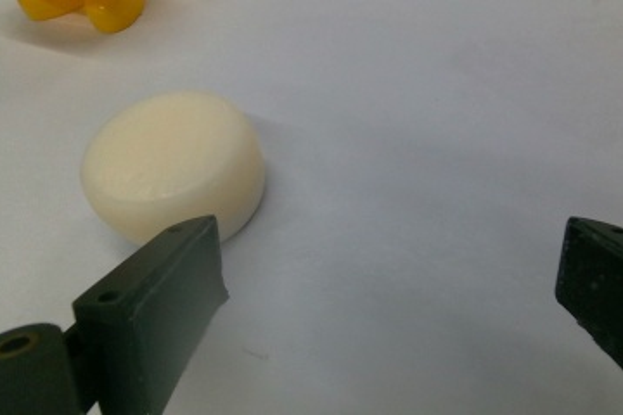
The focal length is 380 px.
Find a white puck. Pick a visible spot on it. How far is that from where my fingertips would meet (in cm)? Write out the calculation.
Where the fingertips would meet: pixel (383, 229), depth ≈ 11.2 cm
White puck: pixel (173, 163), depth ≈ 13.6 cm
Ahead = object depth − fingertip depth = 13.6 − 11.2 = 2.4 cm
Right of the fingertips ≈ -7.4 cm
Down from the fingertips ≈ -2.2 cm
Total distance = √(ahead² + right² + down²) = √(2.4² + (-7.4)² + (-2.2)²) = 8.1 cm
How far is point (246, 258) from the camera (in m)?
0.154
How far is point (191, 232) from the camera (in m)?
0.085
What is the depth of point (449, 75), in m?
0.203
